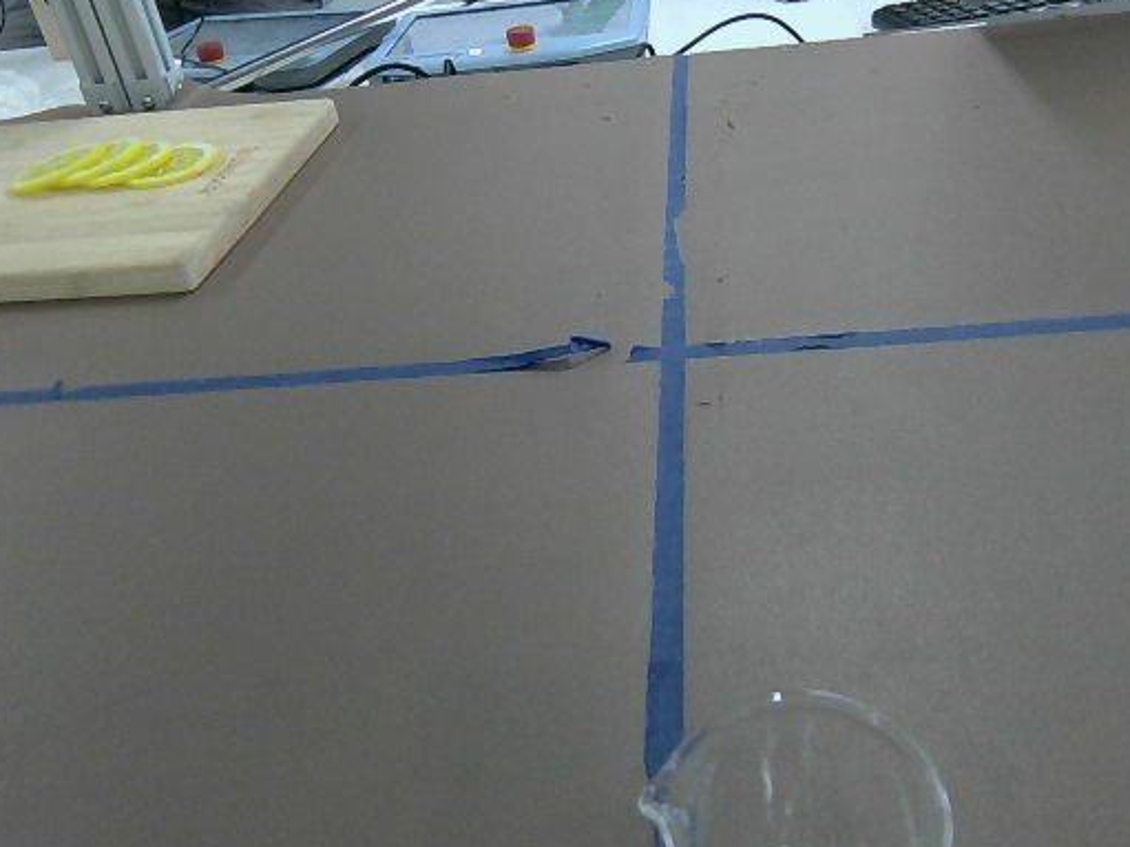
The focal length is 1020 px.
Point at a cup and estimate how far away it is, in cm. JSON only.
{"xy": [799, 812], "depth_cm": 24.4}
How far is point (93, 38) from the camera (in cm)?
71.2
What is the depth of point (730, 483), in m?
0.345
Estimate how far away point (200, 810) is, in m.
0.262
